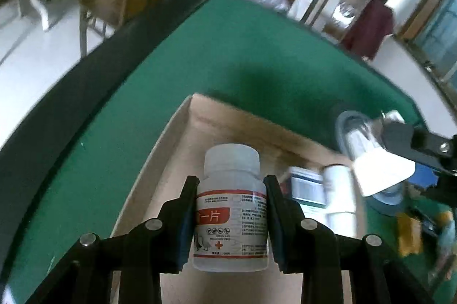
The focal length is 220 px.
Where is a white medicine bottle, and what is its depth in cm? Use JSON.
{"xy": [231, 208], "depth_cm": 9.0}
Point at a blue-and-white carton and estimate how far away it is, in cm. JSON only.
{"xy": [305, 189], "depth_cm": 16.4}
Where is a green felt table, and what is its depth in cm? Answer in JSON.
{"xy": [228, 63], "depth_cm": 29.9}
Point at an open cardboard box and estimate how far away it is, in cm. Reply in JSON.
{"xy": [173, 150], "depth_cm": 17.9}
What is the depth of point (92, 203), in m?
0.133
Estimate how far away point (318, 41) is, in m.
0.518
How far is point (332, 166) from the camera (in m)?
0.195
